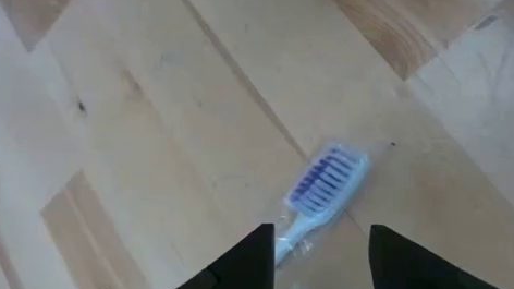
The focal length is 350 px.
1. Which way should you move, and how far in each direction, so you point directly at the wrapped toothbrush located at (316, 191)?
0.0 cm left; 0.6 cm up
2. Would moving the gripper 1 cm in its pointing direction leave it still before the wrapped toothbrush located at (316, 191)?
(A) Yes
(B) No
(A) Yes
